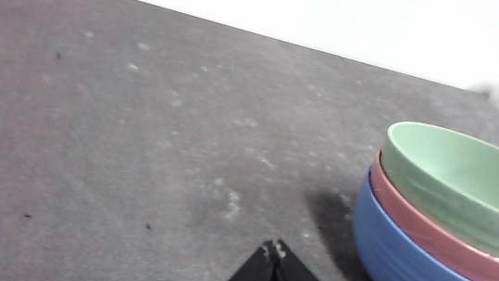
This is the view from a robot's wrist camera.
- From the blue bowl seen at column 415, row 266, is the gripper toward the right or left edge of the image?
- Left
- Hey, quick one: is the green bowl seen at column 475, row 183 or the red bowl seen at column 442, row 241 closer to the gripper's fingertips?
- The red bowl
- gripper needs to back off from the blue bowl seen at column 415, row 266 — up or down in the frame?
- Up
